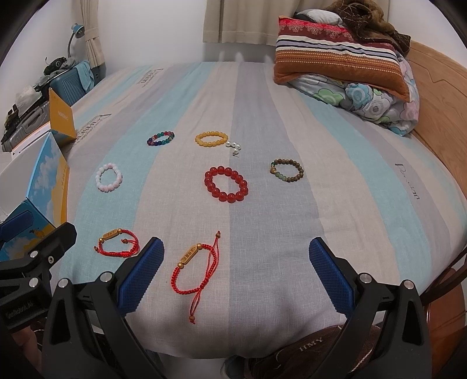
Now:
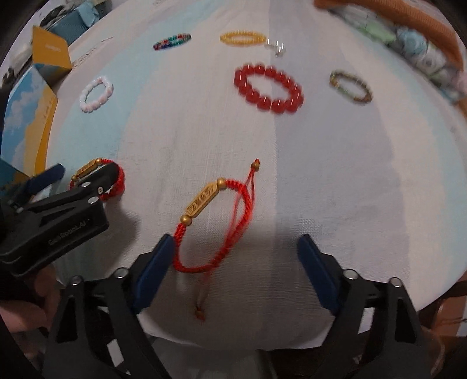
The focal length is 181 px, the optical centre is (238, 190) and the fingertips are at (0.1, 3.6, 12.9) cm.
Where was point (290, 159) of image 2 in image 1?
[238, 230]
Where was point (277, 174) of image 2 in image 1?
[230, 239]
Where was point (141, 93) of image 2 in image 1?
[144, 185]
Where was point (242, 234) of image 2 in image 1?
[213, 272]
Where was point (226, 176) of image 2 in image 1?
[202, 242]
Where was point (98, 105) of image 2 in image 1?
[113, 188]
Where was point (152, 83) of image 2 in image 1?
[151, 178]
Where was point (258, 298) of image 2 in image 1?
[224, 305]
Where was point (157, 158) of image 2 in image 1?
[161, 231]
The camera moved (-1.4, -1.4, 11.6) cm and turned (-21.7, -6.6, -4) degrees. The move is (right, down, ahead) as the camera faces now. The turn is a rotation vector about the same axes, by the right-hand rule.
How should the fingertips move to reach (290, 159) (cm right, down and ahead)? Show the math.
Match in image 1: (238, 230)
Lens distortion: too large to triangulate
Estimated depth ≈ 14.6 cm
Right of the camera ≈ 4.4 cm
Down from the camera ≈ -2.6 cm
Offset = (right, down, depth) − fingertips = (4.4, -2.6, 14.6) − (0.1, 3.6, 12.9) = (4.3, -6.2, 1.7) cm
Would closing now pinch that exact spot? no
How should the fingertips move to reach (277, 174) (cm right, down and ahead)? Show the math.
Match in image 1: (230, 239)
Lens distortion: small
With the camera's turn undone = (230, 239) rotated by (21.7, 6.6, 4) degrees = (250, 169)
Parallax in x = 250 − 277 = -27 px
Pixels from centre = 250 − 238 = 12 px
Depth = (focal length × move right − pixels from centre × move ahead) ÷ parallax = (181 × (-1.4) − 12 × 11.6) ÷ (-27) = (-253.4 − 139.2) ÷ (-27) = -392.6 ÷ (-27) = 14.5 cm
Right of the camera = (x − centre x) × depth ÷ focal length = (277 − 238) × 14.5 ÷ 181 = 3.1 cm
Down from the camera = (y − centre y) × depth ÷ focal length = (174 − 190) × 14.5 ÷ 181 = -1.3 cm
Offset = (right, down, depth) − fingertips = (3.1, -1.3, 14.5) − (0.1, 3.6, 12.9) = (3.0, -4.9, 1.6) cm
Would closing now pinch that exact spot? no
